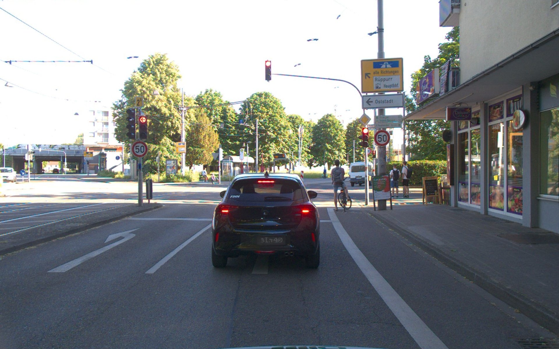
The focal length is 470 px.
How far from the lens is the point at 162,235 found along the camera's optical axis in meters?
10.8

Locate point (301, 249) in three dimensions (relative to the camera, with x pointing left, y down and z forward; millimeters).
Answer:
(-258, 1090, 6929)

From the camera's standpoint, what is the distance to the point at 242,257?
7.85 meters

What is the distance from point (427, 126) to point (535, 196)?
3116 cm

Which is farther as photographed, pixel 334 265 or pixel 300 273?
pixel 334 265

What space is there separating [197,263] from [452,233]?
18.2 ft

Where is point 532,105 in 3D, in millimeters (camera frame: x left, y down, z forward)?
(-5633, -1439, 10668)

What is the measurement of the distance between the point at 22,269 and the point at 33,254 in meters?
1.29

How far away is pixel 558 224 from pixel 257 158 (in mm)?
67191

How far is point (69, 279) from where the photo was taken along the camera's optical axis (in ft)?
21.2

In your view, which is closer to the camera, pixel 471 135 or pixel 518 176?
pixel 518 176

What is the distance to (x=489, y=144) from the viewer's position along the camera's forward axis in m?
13.7

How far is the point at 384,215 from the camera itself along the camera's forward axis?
1468cm

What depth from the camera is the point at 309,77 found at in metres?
20.8

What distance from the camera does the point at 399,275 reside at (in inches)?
272

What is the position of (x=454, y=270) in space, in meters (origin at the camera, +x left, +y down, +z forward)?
(-2.66, 1.47, 7.35)

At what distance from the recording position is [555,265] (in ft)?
22.0

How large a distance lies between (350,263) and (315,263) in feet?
2.56

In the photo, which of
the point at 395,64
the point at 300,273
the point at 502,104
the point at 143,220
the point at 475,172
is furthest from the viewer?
the point at 395,64

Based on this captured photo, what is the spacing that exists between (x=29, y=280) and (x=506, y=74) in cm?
945

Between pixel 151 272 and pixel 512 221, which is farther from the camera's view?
pixel 512 221

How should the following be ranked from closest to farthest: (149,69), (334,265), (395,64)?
(334,265) < (395,64) < (149,69)

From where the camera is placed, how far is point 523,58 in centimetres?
829
